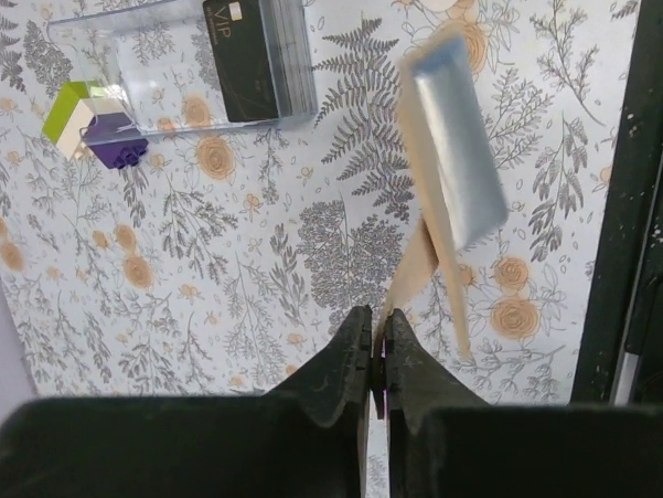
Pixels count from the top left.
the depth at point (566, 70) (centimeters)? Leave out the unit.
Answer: 30.6
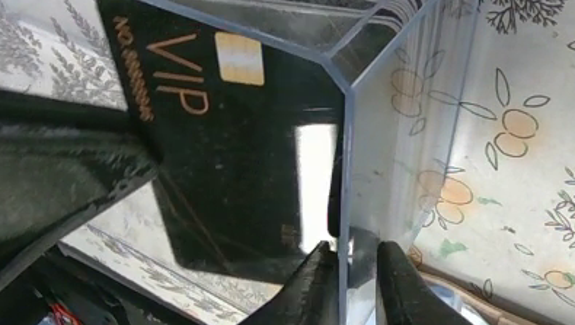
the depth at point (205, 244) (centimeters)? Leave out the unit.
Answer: 16.3
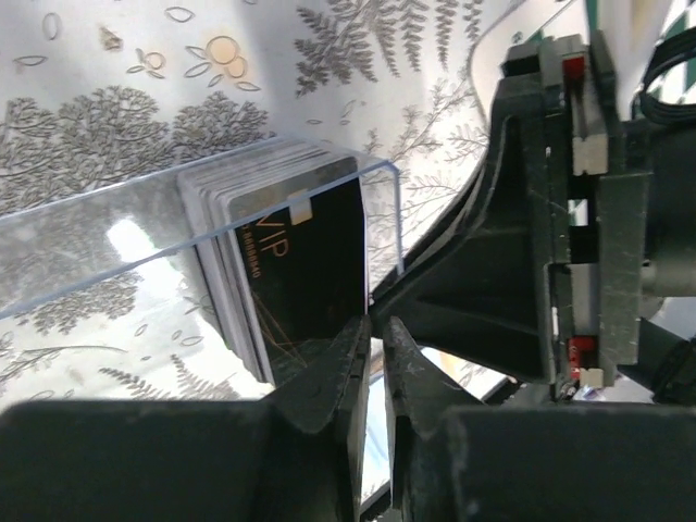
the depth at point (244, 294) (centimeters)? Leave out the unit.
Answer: 17.4
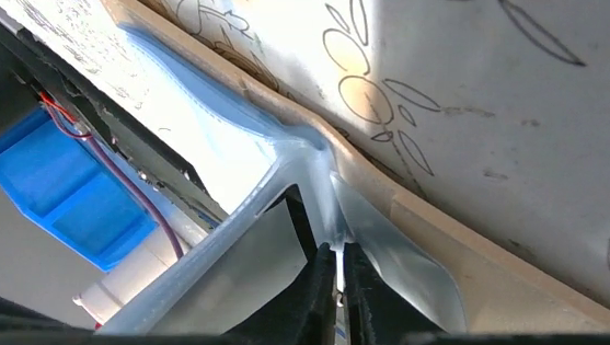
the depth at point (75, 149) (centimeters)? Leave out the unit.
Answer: 72.1
